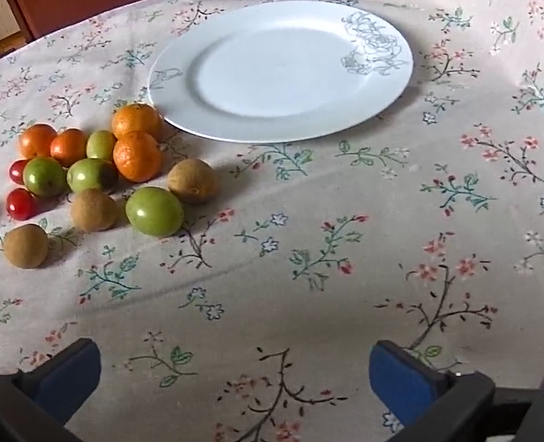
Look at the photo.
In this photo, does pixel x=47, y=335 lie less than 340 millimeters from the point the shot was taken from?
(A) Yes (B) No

(A) Yes

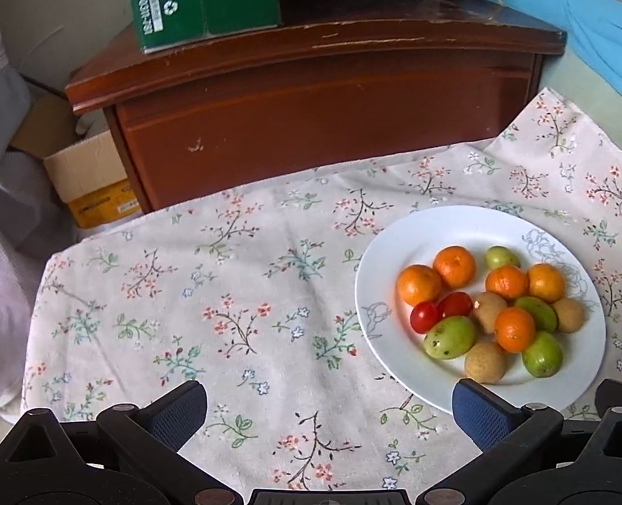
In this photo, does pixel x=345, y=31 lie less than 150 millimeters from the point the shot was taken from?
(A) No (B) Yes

(A) No

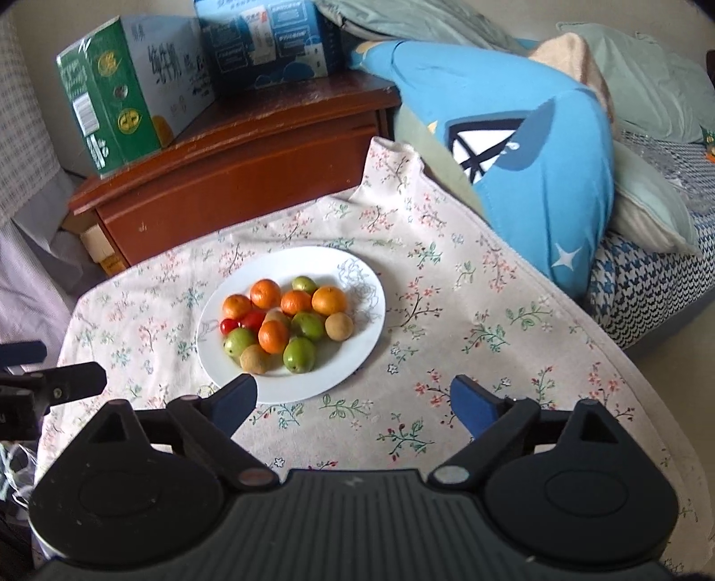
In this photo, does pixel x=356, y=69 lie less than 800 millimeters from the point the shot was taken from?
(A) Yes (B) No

(A) Yes

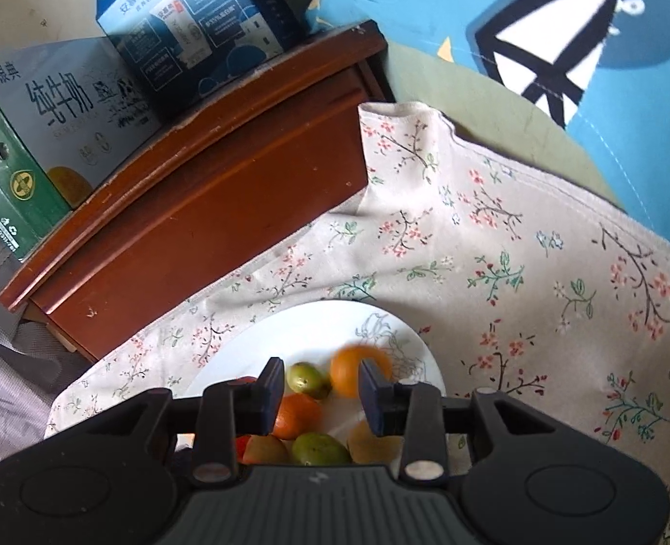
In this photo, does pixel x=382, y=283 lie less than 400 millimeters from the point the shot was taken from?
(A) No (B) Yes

(B) Yes

